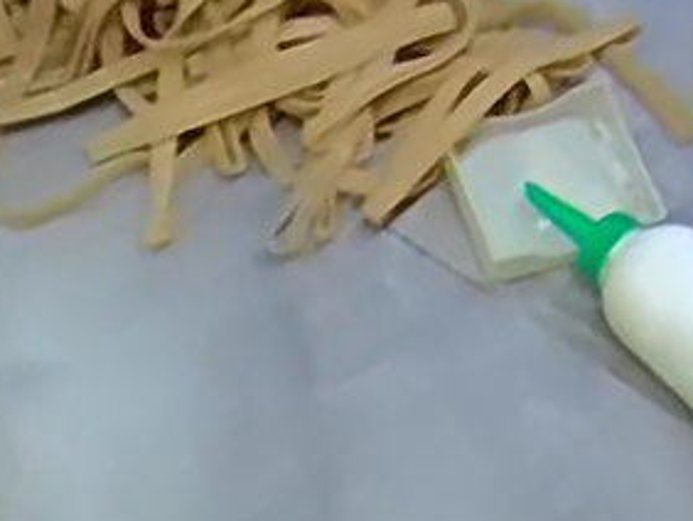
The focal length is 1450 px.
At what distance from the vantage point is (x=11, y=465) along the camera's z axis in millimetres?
539

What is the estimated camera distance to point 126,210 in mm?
595

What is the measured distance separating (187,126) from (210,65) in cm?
2.7

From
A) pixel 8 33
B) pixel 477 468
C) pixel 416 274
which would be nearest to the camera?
pixel 477 468

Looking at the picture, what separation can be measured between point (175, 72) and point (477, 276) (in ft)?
0.510

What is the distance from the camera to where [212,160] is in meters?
0.606

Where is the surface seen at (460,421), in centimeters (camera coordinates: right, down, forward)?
(4.2, 5.9, 53.5)

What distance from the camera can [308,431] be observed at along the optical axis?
53.9cm

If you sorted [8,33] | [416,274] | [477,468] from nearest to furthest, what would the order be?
[477,468] → [416,274] → [8,33]

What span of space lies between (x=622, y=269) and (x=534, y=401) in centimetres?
5.9

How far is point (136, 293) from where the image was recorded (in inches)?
22.63

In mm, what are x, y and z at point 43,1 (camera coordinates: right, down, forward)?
(-131, -113, 646)

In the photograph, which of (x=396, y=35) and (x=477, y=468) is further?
(x=396, y=35)

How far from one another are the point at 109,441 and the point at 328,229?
120 mm

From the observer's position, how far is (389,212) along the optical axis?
1.907ft

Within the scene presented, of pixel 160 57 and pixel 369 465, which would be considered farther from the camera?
pixel 160 57

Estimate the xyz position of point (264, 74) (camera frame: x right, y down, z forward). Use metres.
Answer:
(-0.034, -0.076, 0.603)

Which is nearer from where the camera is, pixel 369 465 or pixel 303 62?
pixel 369 465

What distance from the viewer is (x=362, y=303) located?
0.570 meters

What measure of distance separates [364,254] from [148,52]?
0.127 meters

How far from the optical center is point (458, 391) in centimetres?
54.2

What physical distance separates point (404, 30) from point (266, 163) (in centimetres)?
7.9

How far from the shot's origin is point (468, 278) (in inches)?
22.52
